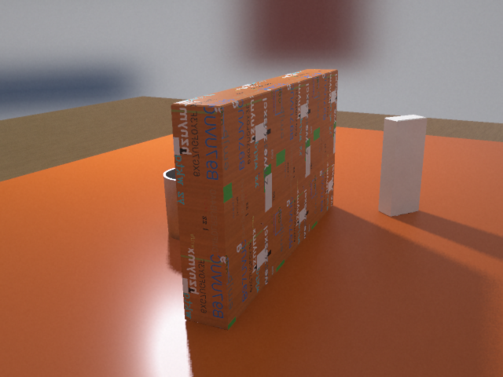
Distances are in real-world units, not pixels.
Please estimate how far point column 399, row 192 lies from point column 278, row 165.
6.7 inches
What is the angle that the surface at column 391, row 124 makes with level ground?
89 deg
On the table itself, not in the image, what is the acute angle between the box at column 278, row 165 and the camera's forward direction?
24 deg
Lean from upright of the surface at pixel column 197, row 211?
0 deg
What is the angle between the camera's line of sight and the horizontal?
18 deg
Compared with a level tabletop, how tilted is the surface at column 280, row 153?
90 deg
